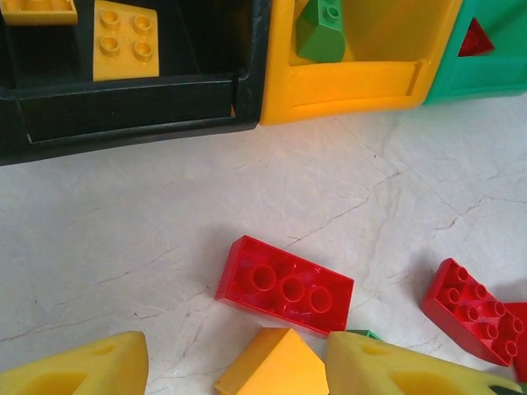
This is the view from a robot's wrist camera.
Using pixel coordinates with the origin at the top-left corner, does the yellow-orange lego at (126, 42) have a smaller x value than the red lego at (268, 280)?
Yes
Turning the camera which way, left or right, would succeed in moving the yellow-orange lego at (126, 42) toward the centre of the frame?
Left
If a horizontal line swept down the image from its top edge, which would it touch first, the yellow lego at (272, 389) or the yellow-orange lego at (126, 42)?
The yellow-orange lego
